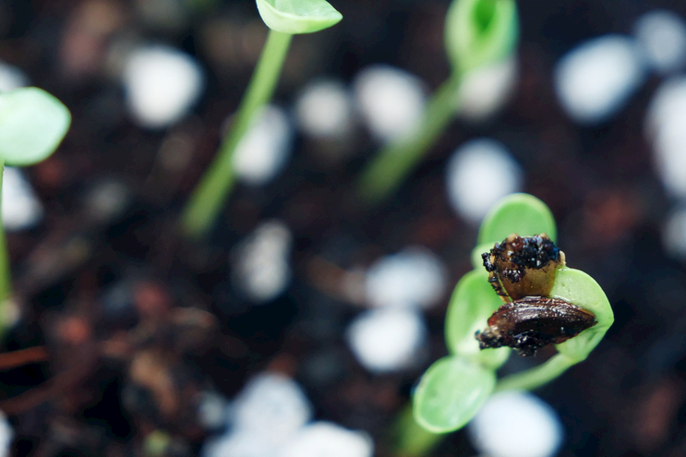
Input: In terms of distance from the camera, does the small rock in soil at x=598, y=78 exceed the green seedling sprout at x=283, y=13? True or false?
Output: True.
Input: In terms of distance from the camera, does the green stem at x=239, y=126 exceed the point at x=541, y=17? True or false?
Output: False.
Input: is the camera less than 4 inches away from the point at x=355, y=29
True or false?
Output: False.
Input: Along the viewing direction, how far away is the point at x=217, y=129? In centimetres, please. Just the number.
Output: 15.3
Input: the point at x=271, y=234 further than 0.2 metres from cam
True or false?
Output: False.
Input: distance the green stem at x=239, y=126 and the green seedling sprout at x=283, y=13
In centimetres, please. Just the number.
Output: 2.6
